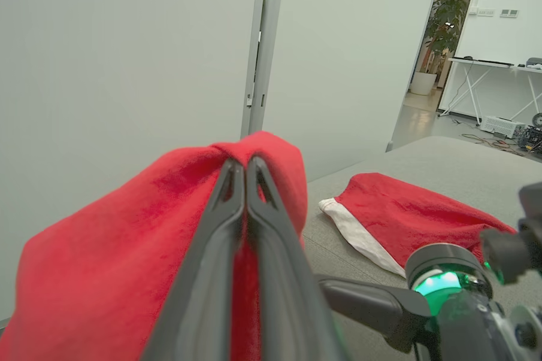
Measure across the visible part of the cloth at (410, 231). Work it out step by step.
Physical size ≈ 13.5 cm
Edge pixels: (394, 272), (428, 189)
Size in pixels = √((428 − 394)² + (272 − 189)²) = 90 px
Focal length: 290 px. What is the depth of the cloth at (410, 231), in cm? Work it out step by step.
Depth = focal length × physical size ÷ size in pixels = 290 × 13.5 ÷ 90 = 43.5 cm
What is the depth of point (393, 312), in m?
0.133
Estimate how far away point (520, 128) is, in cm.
262.5
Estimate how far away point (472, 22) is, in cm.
327.0
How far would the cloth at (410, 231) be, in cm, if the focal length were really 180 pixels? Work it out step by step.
Depth = focal length × physical size ÷ size in pixels = 180 × 13.5 ÷ 90 = 27.0 cm
